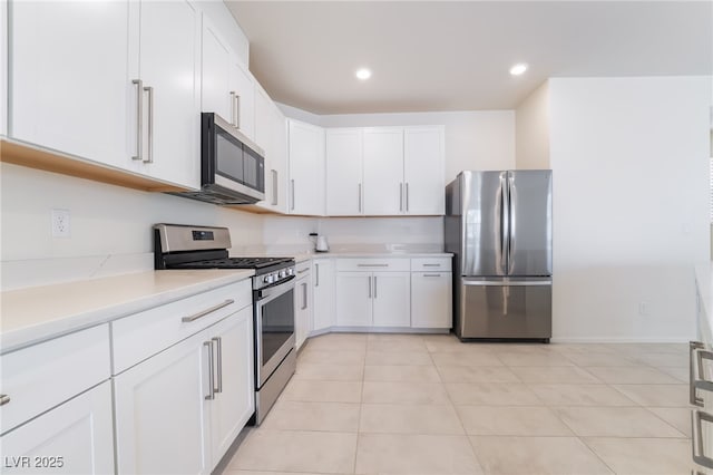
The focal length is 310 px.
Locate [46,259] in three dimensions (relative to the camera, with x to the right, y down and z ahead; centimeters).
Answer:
(-118, 8, 118)

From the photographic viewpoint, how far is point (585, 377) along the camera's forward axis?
2396 mm

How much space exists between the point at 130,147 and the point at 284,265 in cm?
119

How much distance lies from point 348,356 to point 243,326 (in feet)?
4.85

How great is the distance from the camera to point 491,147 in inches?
157

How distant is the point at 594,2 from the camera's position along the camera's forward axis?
2178mm

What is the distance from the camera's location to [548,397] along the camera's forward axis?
2.09 metres

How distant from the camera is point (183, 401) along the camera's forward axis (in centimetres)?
111

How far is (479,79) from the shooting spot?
10.5 feet

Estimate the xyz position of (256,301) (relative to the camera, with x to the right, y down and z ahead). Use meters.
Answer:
(-0.56, 0.36, 1.75)

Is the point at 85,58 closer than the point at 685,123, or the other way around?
the point at 85,58

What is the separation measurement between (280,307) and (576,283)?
3.01 metres

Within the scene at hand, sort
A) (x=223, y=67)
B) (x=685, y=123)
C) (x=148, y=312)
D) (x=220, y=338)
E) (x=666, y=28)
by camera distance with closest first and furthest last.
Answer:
(x=148, y=312)
(x=220, y=338)
(x=223, y=67)
(x=666, y=28)
(x=685, y=123)

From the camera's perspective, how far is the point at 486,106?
3865 millimetres

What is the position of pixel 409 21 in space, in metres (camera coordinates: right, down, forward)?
(0.40, -1.61, 2.32)

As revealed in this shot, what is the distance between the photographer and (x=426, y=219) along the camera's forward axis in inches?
158

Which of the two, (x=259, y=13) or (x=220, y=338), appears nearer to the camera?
(x=220, y=338)

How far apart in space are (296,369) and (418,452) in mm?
1272

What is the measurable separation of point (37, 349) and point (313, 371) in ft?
6.85

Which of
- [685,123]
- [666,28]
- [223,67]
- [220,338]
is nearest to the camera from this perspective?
[220,338]

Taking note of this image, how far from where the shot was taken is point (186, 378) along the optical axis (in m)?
1.14

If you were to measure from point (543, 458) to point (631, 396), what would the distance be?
44.5 inches

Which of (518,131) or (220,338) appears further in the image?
(518,131)
